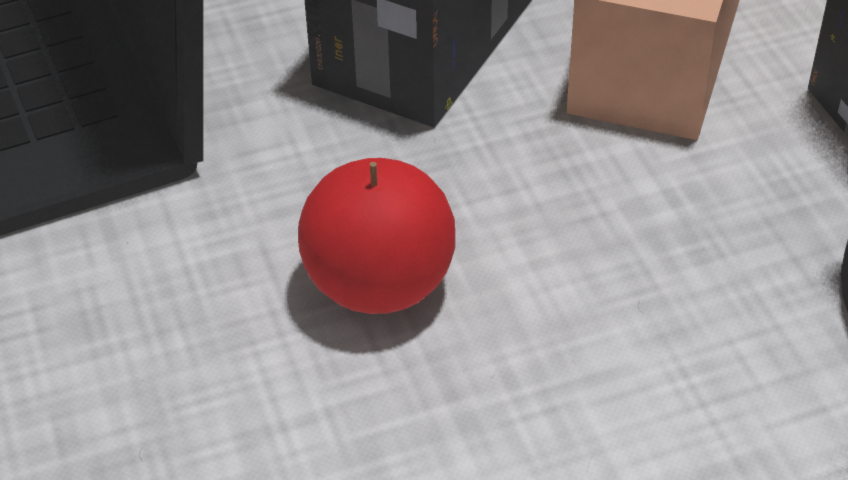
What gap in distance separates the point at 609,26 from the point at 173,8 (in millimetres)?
175

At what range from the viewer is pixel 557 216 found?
0.640 m

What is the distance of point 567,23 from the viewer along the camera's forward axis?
723mm

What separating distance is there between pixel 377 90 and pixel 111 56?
0.393ft

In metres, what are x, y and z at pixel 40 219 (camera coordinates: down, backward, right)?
(-0.008, -0.638, -0.155)

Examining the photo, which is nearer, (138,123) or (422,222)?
(422,222)

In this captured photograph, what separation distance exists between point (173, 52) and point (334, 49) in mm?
79

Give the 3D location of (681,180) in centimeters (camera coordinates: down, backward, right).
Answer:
(-2.5, -65.3, 10.7)

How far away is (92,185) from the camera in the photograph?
2.099 feet

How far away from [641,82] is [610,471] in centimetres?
18.0

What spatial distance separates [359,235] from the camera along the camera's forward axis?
0.568 meters

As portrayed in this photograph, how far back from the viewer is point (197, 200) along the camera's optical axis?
2.131ft

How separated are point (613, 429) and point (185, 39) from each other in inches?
8.63

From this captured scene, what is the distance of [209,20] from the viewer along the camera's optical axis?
2.390 feet

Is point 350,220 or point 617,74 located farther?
point 617,74

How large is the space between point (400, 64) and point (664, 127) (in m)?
0.115

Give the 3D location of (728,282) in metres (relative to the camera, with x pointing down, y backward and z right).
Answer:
(0.017, -0.615, 0.119)

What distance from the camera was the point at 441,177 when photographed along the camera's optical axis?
0.657 metres

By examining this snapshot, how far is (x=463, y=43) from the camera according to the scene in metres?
0.672

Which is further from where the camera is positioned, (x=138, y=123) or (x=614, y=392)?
(x=138, y=123)

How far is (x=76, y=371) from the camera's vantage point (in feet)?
1.935
